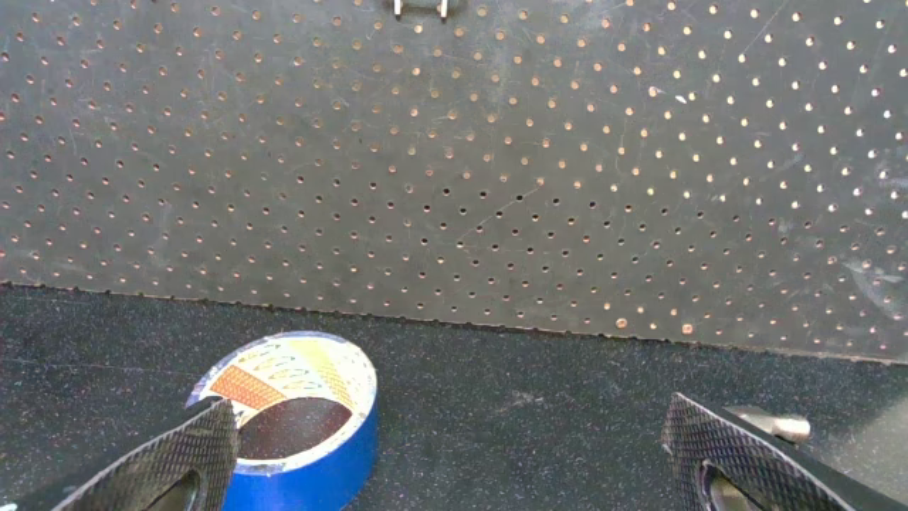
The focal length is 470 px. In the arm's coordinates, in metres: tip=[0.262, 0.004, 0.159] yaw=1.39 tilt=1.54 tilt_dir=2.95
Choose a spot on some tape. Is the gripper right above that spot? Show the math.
Tape: at (284, 405)
Where the gripper would land: below the image
Gap right in the image ≈ -0.094 m
Gap up in the image ≈ 0.128 m
Image right, in the arm's axes = (cos(yaw), sin(yaw)) = (cos(1.39), sin(1.39)) = (0.180, 0.984)
Image up, in the arm's axes = (-sin(yaw), cos(yaw)) = (-0.984, 0.180)
Move = gap right * image right + gap up * image up = -0.094 * (0.180, 0.984) + 0.128 * (-0.984, 0.180) = (-0.143, -0.069) m
Target = tip + move = (0.262, 0.004) + (-0.143, -0.069) = (0.119, -0.065) m
Distance to move = sqrt((-0.143)^2 + (-0.069)^2) = 0.159 m
Lined up (within 0.02 m)? 0.159 >= 0.02, so no
